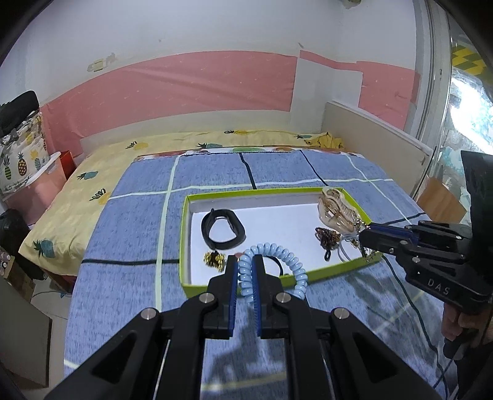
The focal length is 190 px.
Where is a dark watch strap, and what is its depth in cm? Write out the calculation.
Pixel: (208, 221)
Edge pixels: (204, 240), (238, 218)
Size in the image = √((238 − 204)² + (240 − 218)²) = 40 px
Actual size ≈ 5.5 cm
Distance = focal length × actual size ÷ size in the image = 190 × 5.5 ÷ 40 = 26.1 cm
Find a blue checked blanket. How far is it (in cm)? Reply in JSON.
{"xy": [137, 227], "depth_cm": 26.0}
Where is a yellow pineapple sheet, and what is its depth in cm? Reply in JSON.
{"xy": [81, 211], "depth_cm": 62.2}
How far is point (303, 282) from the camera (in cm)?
12.6
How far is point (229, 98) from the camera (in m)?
1.15
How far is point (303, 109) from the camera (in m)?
1.27
